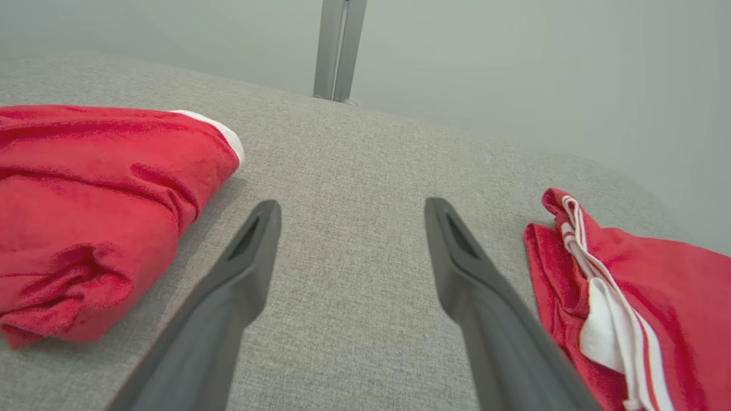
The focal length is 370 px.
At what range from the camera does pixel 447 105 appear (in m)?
0.709

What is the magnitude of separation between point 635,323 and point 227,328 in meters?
0.215

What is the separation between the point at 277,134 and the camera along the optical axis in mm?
333

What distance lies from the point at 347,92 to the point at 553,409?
71.2 cm

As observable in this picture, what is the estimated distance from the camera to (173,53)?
2.320ft

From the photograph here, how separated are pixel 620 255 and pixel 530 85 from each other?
1.600 ft

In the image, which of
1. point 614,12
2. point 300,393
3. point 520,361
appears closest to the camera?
point 520,361

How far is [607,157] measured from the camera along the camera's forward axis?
2.374 ft

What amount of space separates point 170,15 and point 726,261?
84.6 cm

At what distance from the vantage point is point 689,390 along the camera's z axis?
193 mm

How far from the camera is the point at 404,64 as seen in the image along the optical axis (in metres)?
0.674

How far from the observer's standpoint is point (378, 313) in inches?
8.48

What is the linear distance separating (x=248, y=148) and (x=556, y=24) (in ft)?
1.829

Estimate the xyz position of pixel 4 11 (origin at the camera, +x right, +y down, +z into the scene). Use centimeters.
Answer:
(-76.8, -41.1, 69.2)

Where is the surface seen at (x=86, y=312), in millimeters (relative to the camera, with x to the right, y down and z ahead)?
(-115, 44, 148)

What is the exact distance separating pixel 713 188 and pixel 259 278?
93.1 centimetres

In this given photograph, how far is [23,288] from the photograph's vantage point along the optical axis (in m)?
0.149

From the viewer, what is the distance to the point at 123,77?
1.208 ft

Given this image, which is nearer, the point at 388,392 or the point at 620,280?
the point at 388,392

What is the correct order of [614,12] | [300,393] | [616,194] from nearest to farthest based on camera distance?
[300,393], [616,194], [614,12]

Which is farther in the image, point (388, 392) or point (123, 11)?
point (123, 11)

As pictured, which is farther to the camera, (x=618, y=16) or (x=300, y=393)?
(x=618, y=16)

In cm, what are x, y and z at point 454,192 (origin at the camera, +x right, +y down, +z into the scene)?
(7.4, -1.1, 31.8)
